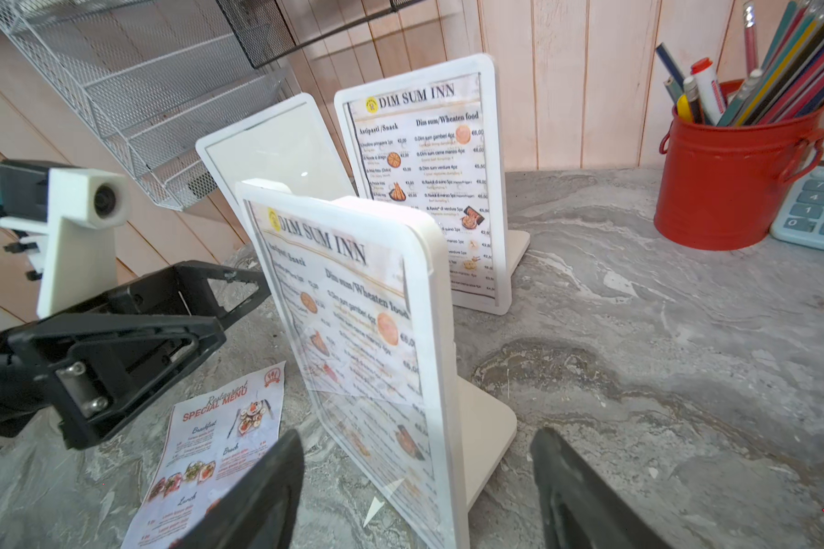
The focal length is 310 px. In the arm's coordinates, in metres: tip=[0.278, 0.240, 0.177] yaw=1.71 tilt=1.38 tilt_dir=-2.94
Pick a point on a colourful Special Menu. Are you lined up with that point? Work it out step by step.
Colourful Special Menu: pixel (215, 452)
Spot straight below the gripper: below the image
Offset right in the image: about -0.280 m
Offset up in the image: about 0.097 m
Image right, in the arm's axes = (cos(yaw), sin(yaw)) = (cos(1.71), sin(1.71)) = (-0.139, 0.990)
Image up, in the arm's axes = (-sin(yaw), cos(yaw)) = (-0.990, -0.139)
Move = offset right * image right + offset up * image up = -0.280 * (-0.139, 0.990) + 0.097 * (-0.990, -0.139) = (-0.057, -0.291) m
Goal = tip + move = (0.278, 0.240) + (-0.057, -0.291) = (0.221, -0.051) m
Length of the move = sqrt((-0.057)^2 + (-0.291)^2) = 0.297 m
Lined up (within 0.02 m)? 0.297 >= 0.02, so no
